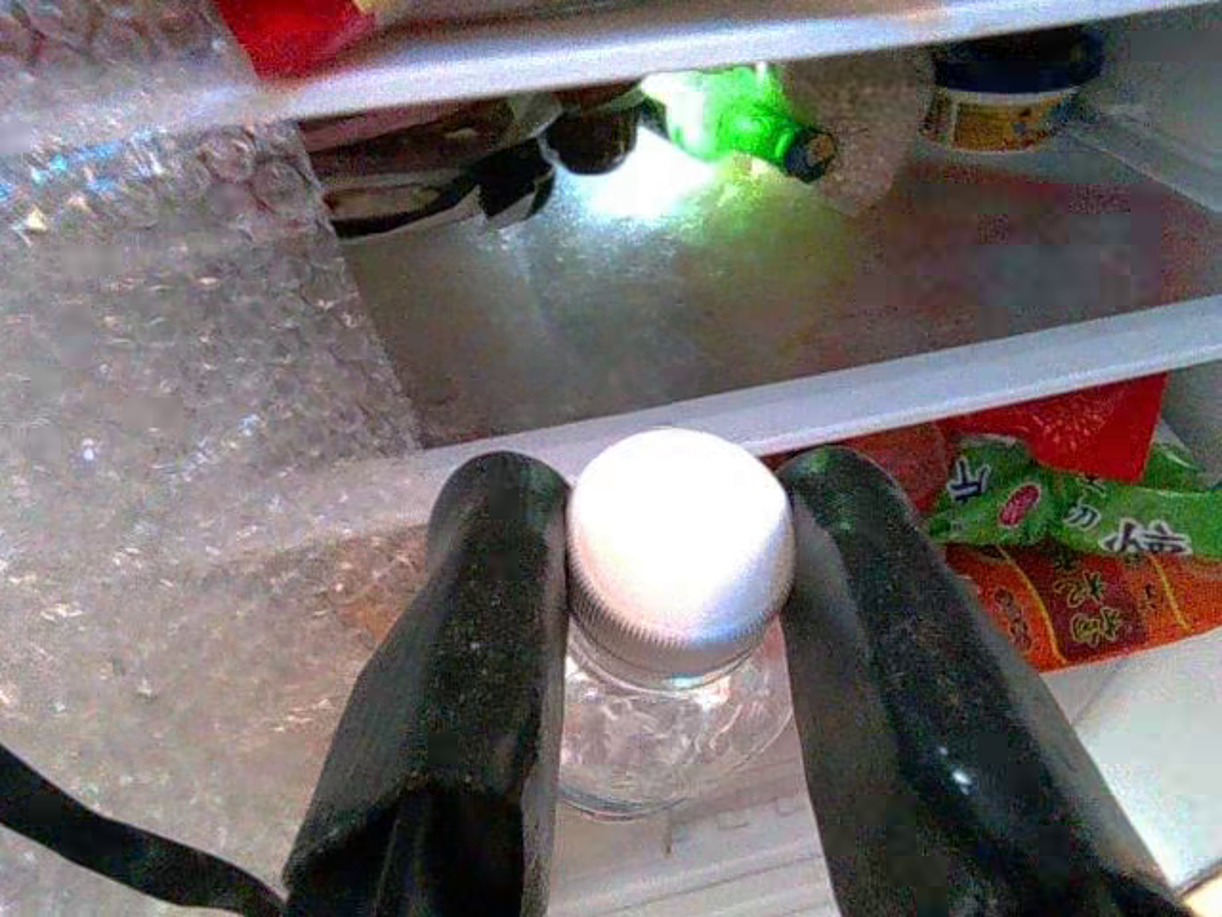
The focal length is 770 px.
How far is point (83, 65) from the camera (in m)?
0.148
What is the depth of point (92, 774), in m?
0.156
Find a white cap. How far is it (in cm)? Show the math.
Position in the image: (680, 533)
Edge pixels: (678, 430), (684, 673)
Span in the image = sqrt((684 - 678)**2 + (673 - 430)**2) = 243 px
True span ~ 2.9 cm
Distance = focal length * true span / span in the image = 770 * 2.9 / 243 = 9.2 cm
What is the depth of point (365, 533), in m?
0.218
